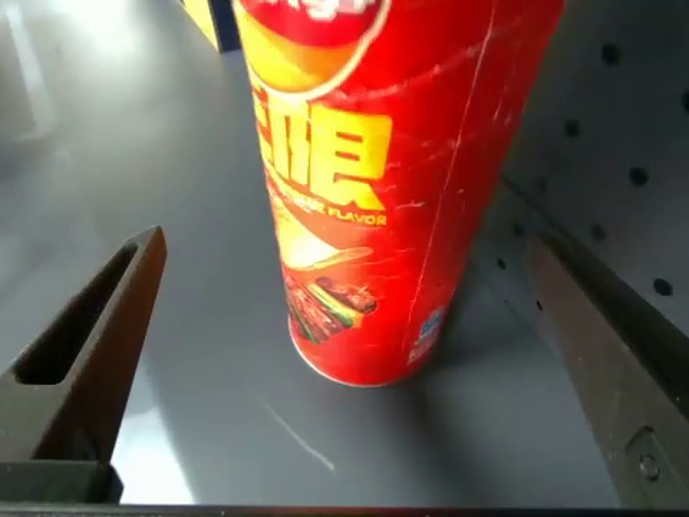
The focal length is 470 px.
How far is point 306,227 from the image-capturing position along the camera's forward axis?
0.117 meters

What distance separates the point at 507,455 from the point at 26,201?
0.986 feet

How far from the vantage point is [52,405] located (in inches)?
2.67

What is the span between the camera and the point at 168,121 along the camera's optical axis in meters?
0.318

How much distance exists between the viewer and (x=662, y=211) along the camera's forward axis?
142 mm

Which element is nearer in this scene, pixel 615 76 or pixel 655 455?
pixel 655 455

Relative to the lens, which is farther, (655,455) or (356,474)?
(356,474)

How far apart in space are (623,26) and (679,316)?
0.089m

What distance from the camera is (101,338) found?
81mm

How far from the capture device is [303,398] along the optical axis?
8.21 inches

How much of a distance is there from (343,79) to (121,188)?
0.820 ft

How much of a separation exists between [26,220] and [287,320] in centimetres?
17.7

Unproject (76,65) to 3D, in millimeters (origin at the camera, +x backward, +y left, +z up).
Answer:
(-352, 209, 151)

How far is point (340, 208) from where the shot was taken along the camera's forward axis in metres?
0.108

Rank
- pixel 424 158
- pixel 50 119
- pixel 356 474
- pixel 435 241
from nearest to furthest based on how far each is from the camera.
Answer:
pixel 424 158, pixel 435 241, pixel 356 474, pixel 50 119

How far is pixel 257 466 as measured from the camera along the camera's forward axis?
19.2 cm

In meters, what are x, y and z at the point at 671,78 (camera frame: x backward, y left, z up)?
(-0.123, -0.082, 0.046)

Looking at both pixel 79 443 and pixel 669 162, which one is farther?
pixel 669 162

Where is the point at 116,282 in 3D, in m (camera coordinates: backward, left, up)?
(-0.096, 0.048, -0.005)

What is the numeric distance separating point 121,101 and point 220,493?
278mm

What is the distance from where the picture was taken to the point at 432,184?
103 mm

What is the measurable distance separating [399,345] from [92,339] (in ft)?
0.361

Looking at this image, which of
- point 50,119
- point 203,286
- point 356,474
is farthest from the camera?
point 50,119
